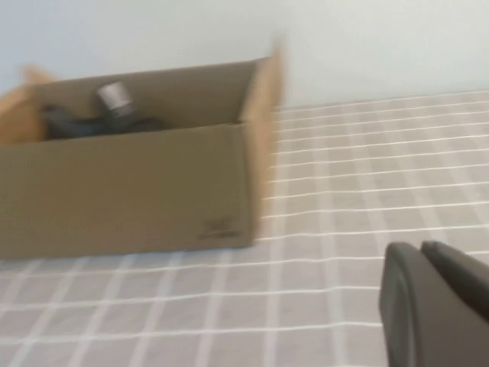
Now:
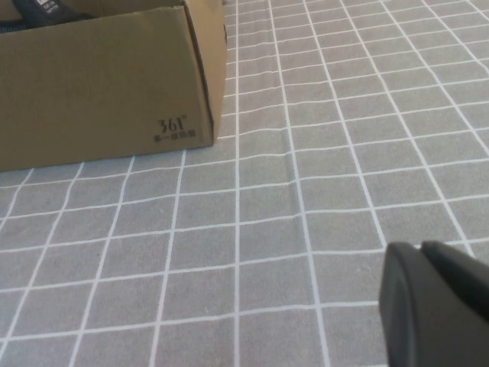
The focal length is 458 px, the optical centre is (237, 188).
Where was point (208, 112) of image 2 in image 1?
[250, 216]
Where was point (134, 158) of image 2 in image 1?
[176, 253]
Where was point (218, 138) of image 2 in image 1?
[256, 240]
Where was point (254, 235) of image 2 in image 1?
[290, 343]
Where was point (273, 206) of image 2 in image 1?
[309, 314]
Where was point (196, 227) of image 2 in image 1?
[233, 329]
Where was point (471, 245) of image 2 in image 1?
out of view
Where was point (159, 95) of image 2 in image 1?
[206, 199]
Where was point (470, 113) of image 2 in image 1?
out of view
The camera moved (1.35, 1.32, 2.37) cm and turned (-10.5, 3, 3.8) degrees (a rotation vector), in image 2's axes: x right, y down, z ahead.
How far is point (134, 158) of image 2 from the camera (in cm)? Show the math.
Match in image 1: (176, 253)
Lens distortion: small
With the camera's turn undone = (176, 253) rotated by (10.5, -3, -3.8) degrees = (154, 174)
Shift in x = 154 - 134 = 20 px
Pixels from centre = 154 - 237 = -83 px
Depth = (focal length × move right - pixels from centre × move ahead) / shift = (458 × 1.35 - (-83) × 2.37) / 20 = (618.3 - (-196.71)) / 20 = 815.01 / 20 = 40.8 cm
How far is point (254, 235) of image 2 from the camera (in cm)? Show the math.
Match in image 1: (290, 343)
Lens distortion: small
With the camera's turn undone = (290, 343) rotated by (10.5, -3, -3.8) degrees = (271, 251)
Shift in x = 271 - 254 = 17 px
Pixels from centre = 271 - 237 = 34 px
Depth = (focal length × move right - pixels from centre × move ahead) / shift = (458 × 1.35 - 34 × 2.37) / 17 = (618.3 - 80.58) / 17 = 537.72 / 17 = 31.6 cm
